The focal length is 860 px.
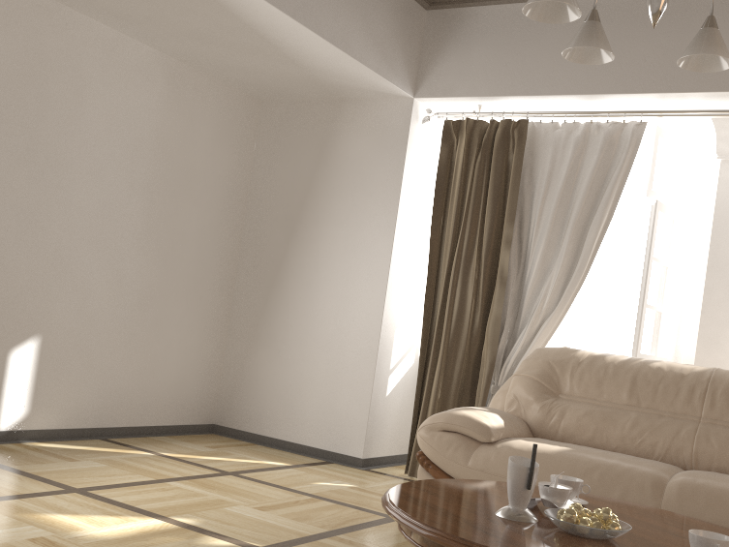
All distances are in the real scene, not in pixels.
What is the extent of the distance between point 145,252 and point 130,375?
744 mm

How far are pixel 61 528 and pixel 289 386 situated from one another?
2608mm

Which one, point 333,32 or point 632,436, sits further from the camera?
point 333,32

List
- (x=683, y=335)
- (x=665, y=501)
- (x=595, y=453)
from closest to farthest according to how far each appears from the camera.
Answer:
(x=665, y=501)
(x=595, y=453)
(x=683, y=335)

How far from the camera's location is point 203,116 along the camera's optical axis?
5507 mm

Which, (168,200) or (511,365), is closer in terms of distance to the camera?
(511,365)

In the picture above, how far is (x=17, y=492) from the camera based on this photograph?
3438mm

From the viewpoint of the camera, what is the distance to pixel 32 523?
9.92 ft

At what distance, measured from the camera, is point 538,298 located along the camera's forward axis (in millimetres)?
4997

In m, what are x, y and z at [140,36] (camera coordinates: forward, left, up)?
(4.90, 1.26, 1.33)

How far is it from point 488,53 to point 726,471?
2760mm

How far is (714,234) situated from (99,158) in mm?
3481

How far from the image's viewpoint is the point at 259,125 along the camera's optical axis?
5.95 metres

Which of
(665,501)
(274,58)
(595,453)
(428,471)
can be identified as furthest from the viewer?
(274,58)

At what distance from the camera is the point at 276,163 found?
584 cm

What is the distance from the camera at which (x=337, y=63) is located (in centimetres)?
487

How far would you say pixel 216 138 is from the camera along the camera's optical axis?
18.4 feet

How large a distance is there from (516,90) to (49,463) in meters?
3.22

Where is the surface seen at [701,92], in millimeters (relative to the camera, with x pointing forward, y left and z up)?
(4456, -1742, 935)

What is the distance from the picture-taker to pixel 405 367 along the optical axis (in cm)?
556

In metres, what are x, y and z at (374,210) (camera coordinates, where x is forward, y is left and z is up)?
(5.39, -0.06, 0.39)

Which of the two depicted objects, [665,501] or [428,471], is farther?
[428,471]

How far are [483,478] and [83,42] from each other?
3.12 metres
